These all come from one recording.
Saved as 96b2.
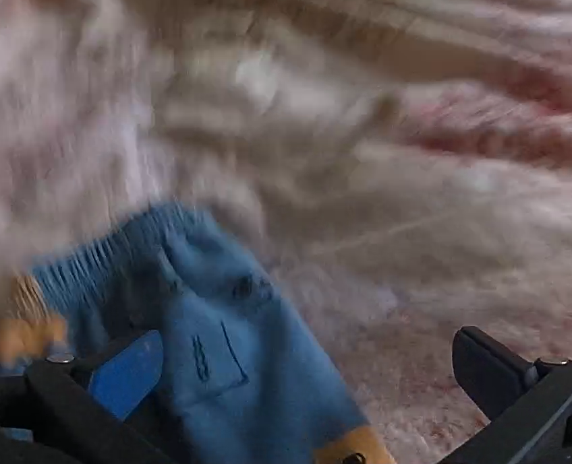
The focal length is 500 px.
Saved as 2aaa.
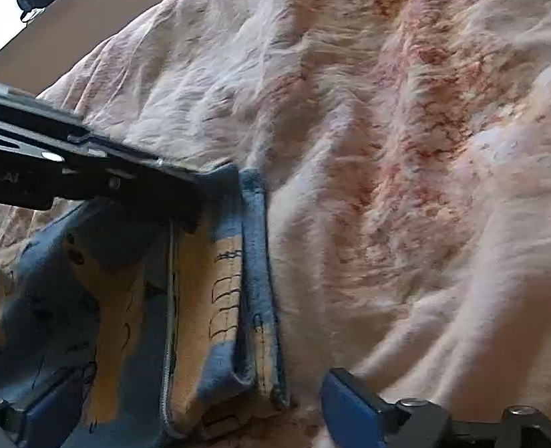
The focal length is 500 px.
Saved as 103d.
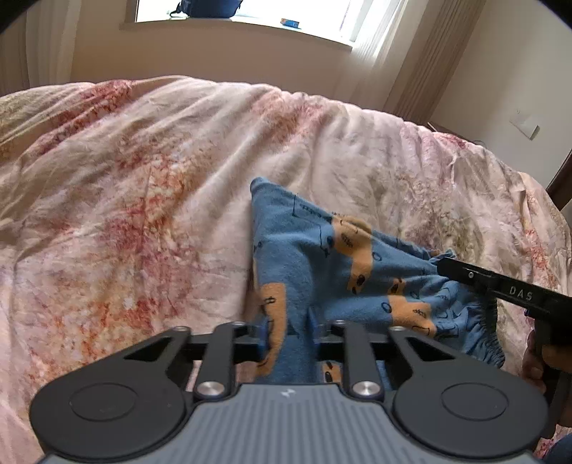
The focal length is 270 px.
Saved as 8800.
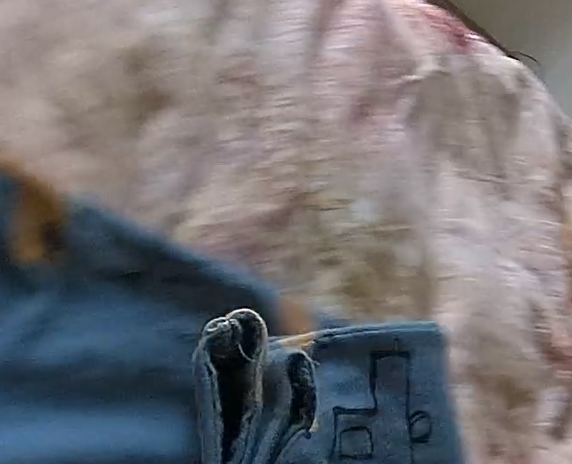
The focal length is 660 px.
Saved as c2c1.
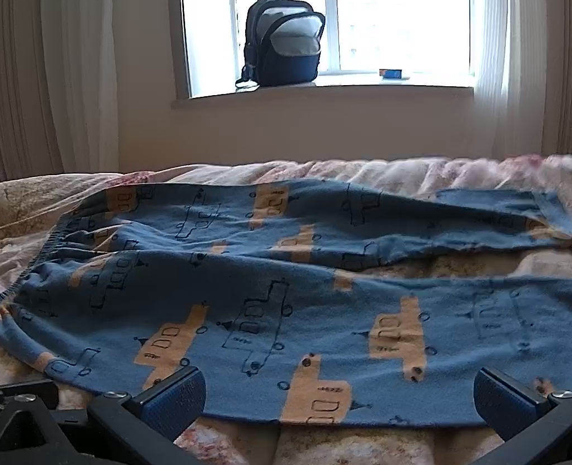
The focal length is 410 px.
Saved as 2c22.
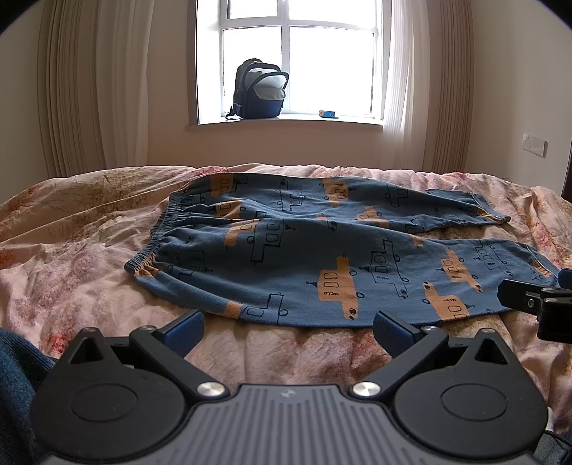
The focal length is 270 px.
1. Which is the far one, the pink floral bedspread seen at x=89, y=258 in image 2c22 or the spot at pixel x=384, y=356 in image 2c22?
I'd go with the pink floral bedspread seen at x=89, y=258 in image 2c22.
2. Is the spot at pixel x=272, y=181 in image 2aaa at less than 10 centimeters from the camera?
no
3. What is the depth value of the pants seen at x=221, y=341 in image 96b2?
I'd estimate 16.2 centimeters.
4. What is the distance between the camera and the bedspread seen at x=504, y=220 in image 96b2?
Estimated at 16.4 centimeters.
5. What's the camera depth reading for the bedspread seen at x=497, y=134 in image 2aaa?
Its depth is about 16.8 centimeters.
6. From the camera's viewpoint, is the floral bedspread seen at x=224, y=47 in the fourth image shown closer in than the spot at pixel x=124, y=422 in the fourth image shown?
no
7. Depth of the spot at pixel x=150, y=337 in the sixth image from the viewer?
The camera is 8.3 centimeters from the spot at pixel x=150, y=337 in the sixth image.
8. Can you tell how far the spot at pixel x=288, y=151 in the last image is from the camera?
Looks like 163.1 centimeters.
